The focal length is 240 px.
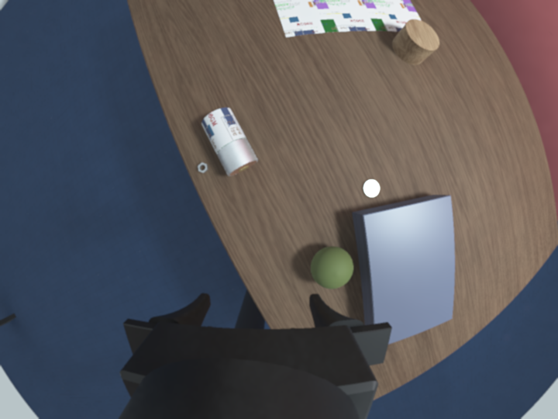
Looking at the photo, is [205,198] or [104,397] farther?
[104,397]

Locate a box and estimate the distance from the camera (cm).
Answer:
(407, 264), 22.0 cm

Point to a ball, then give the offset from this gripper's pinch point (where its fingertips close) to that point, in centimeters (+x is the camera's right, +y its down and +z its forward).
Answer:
[332,267], offset (6.1, -0.5, 6.9)

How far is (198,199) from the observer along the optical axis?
1052mm

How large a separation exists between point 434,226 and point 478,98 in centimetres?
22.1

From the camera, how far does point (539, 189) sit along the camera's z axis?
0.252m

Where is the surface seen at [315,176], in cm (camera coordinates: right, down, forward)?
(3.8, -3.4, 25.0)

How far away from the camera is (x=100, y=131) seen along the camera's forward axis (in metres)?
1.024

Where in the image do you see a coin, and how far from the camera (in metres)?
(371, 188), 0.249 metres

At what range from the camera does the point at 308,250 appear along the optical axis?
0.254m

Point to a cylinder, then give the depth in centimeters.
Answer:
(415,42), 19.9 centimeters

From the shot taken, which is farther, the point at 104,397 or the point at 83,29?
the point at 104,397

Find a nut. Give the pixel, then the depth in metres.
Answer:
[200,167], 0.245 metres

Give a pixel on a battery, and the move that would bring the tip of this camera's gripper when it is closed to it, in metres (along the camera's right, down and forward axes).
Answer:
[229,141], offset (-0.033, -0.120, 0.070)

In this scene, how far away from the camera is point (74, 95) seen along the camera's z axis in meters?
1.005

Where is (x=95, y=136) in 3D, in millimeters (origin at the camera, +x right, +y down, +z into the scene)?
(-1002, -396, 1026)

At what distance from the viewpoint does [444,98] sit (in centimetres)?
24.4

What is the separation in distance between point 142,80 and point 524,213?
1511mm

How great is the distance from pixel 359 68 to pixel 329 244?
20.6cm

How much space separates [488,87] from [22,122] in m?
2.418

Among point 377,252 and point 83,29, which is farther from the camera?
point 83,29

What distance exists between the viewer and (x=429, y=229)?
0.218 meters

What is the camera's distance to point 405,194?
25.1 centimetres
